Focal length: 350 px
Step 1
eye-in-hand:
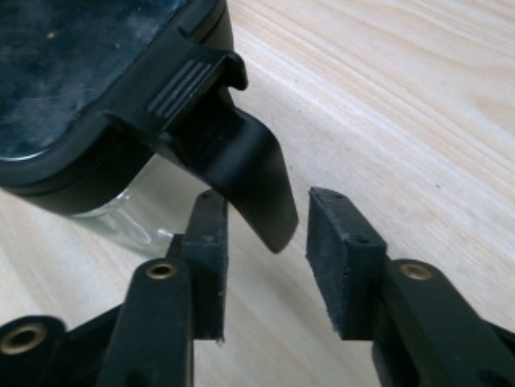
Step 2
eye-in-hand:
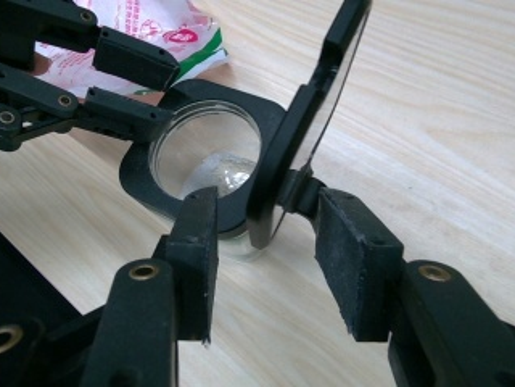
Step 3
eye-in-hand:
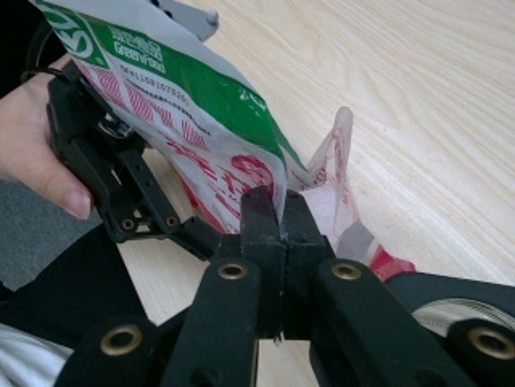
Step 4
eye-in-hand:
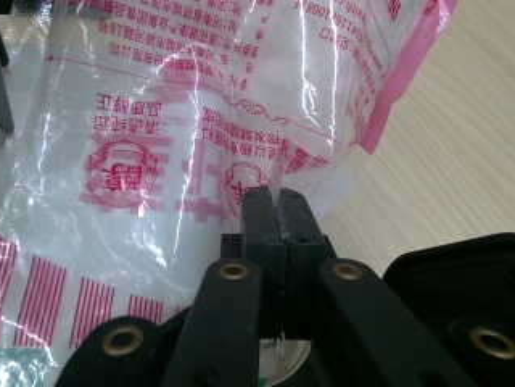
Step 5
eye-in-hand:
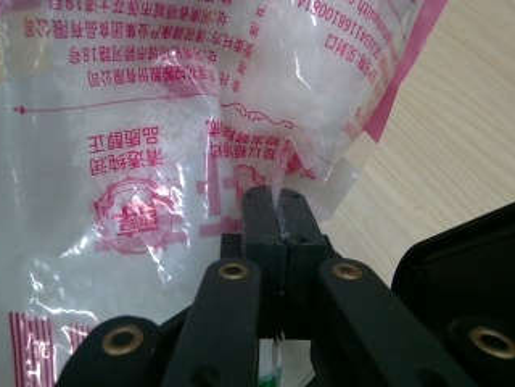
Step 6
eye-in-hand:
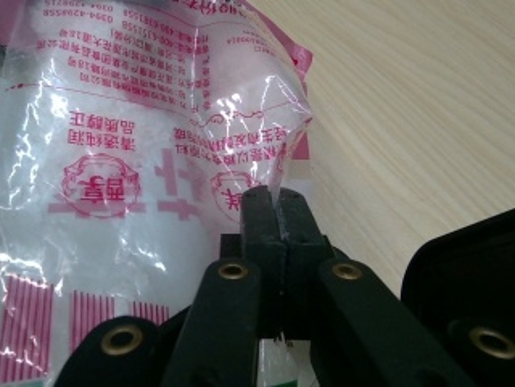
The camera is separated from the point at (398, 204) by 9.3 inches.
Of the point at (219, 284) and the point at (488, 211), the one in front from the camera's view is the point at (219, 284).
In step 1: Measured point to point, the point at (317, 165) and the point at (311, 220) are 2.3 inches apart.
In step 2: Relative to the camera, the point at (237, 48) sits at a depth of 11.7 inches.
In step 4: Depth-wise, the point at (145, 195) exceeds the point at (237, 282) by 3.1 inches.
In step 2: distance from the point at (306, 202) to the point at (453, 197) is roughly 6.5 inches
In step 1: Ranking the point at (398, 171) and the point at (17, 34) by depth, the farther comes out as the point at (398, 171).
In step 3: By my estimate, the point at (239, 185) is 5.1 inches from the camera.
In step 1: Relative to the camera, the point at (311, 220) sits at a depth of 4.1 inches.
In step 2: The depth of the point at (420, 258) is 8.7 inches.
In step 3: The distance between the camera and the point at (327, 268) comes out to 2.9 inches.
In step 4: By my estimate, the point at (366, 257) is 9.5 inches from the camera.
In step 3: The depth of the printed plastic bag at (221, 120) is 3.6 inches.
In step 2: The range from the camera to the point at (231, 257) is 9.2 inches.
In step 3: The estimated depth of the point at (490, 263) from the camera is 8.9 inches.
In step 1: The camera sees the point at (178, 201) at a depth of 6.1 inches.
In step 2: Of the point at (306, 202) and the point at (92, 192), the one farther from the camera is the point at (92, 192).
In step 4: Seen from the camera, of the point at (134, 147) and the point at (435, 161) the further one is the point at (435, 161).
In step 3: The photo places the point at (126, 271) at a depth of 13.6 inches.
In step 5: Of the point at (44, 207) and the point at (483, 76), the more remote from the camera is the point at (483, 76).
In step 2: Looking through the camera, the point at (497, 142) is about 9.5 inches away.
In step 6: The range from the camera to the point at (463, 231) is 4.0 inches.
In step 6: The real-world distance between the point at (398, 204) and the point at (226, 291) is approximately 7.8 inches.
